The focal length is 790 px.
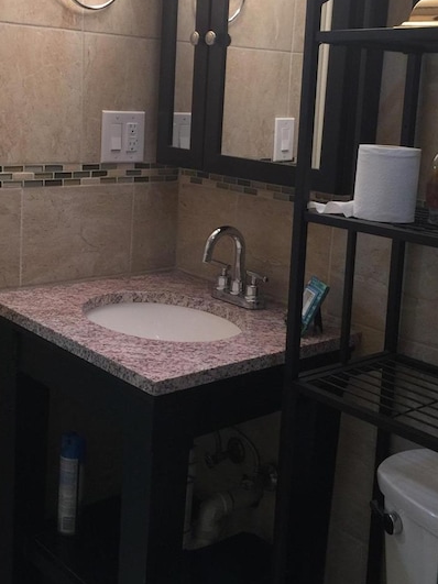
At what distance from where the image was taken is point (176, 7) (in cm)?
179

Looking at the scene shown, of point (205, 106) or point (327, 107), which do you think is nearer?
point (327, 107)

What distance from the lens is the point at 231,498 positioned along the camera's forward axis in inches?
74.2

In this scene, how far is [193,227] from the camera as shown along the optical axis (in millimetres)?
1995

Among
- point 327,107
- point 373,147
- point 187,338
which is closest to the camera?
point 373,147

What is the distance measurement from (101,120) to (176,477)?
0.86 meters

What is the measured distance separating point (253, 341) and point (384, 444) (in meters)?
0.33

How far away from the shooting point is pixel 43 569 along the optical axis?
1.74 metres

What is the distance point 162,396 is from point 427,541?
467mm

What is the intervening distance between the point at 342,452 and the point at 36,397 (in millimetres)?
664

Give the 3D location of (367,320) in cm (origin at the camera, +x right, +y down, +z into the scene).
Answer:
(29, 6, 159)

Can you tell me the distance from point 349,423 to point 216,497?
0.40m

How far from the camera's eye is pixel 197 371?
1.35 m

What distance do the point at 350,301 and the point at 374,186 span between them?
36 cm

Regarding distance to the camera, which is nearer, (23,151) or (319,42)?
(319,42)

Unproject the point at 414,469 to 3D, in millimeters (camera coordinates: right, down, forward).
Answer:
(318, 287, 1322)

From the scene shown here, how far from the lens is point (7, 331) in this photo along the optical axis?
1682mm

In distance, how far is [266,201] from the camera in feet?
5.82

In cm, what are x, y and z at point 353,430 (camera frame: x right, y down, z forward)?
(27, 28, 165)

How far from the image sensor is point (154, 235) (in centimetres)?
200

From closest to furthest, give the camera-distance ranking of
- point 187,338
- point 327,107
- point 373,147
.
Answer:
point 373,147 < point 327,107 < point 187,338

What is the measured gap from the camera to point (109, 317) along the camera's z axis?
177 centimetres

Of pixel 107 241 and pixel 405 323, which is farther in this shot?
pixel 107 241
